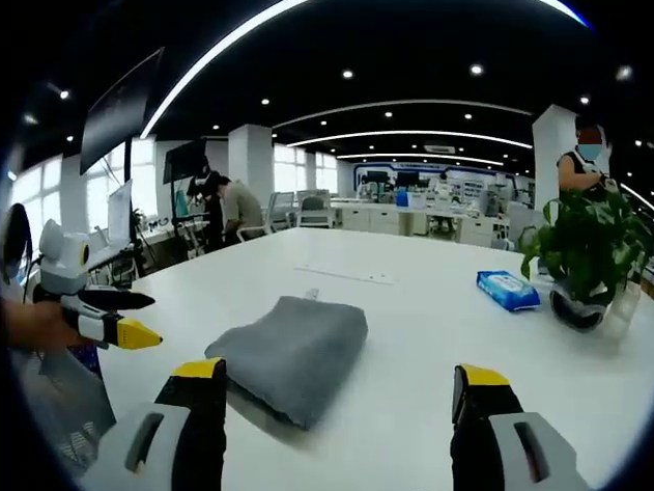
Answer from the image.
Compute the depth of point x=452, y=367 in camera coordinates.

Roughly 22.3 centimetres from the viewpoint.

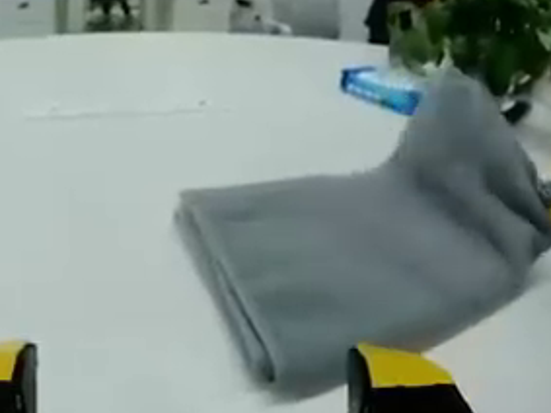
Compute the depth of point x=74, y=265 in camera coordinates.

Roughly 25.3 centimetres from the viewpoint.

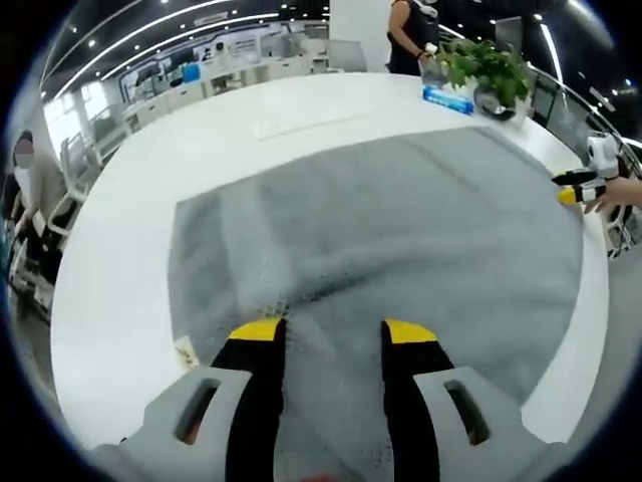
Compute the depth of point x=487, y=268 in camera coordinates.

Roughly 14.2 centimetres from the viewpoint.

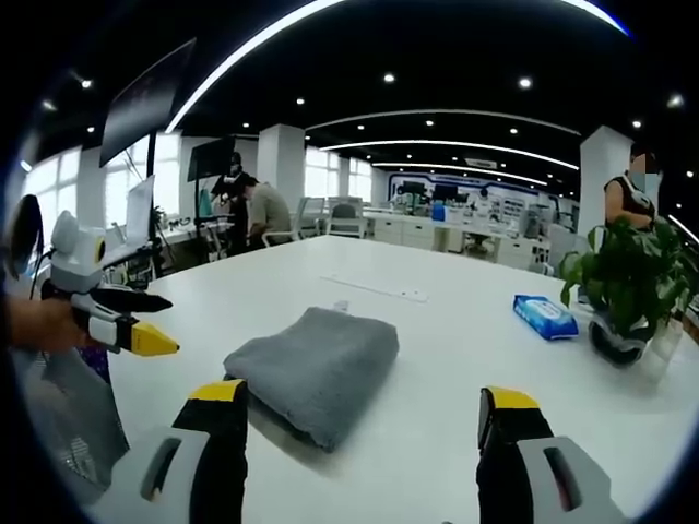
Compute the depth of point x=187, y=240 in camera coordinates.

Roughly 172.4 centimetres from the viewpoint.

